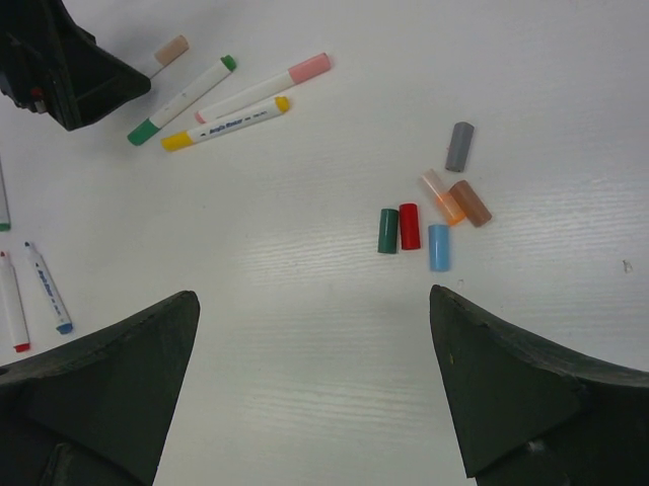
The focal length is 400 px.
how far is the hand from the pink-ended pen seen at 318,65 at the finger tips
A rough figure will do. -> approximately 22 centimeters
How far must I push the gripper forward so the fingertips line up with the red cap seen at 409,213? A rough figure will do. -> approximately 11 centimeters
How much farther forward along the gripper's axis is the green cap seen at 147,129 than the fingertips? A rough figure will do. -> approximately 23 centimeters
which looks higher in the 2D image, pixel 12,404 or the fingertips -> the fingertips
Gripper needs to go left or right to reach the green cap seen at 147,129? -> left
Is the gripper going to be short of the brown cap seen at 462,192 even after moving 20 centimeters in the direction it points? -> no
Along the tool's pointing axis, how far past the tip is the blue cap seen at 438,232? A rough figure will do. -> approximately 9 centimeters
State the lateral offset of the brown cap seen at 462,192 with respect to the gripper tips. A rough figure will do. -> 9 centimeters to the right
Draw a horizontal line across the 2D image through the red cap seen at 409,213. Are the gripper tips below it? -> yes
